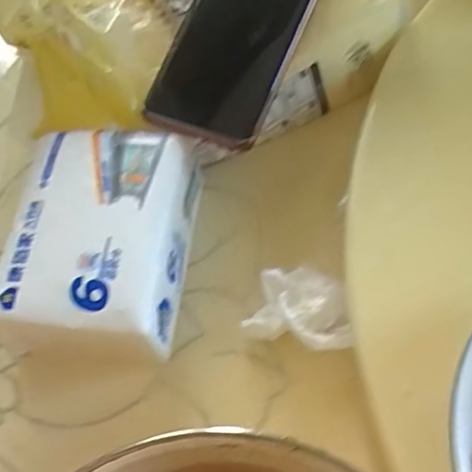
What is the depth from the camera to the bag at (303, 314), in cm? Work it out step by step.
Edges: (240, 324), (350, 324)
Actual size across the line of sight ≈ 6.5 cm
Size in pixels = 350 - 240 = 110 px
Focal length ≈ 560 px
Depth = focal length * actual size / size in pixels = 560 * 6.5 / 110 = 33.1 cm
